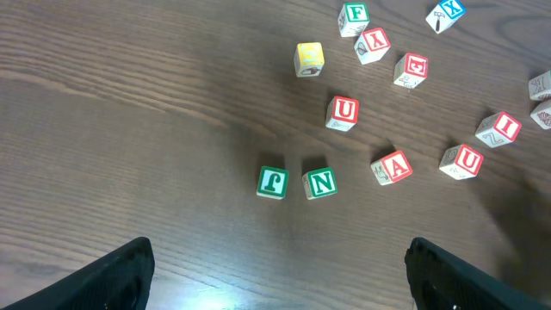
With zero at the image's left edge, would a horizontal ruler reading at the block located at (498, 130) exceed one at the yellow-faced cube located at (308, 59)?
yes

Cropping in from just one edge, from which edge, top or bottom, would the yellow-faced cube located at (308, 59) survive longer than the block located at (498, 130)?
bottom

Would the test x > width / 2 evaluate to true for the block located at (498, 130)?
yes

If the photo is revealed on screen with an upward wipe, which of the yellow-faced cube located at (308, 59) or the block located at (498, 130) shows up first?
the block

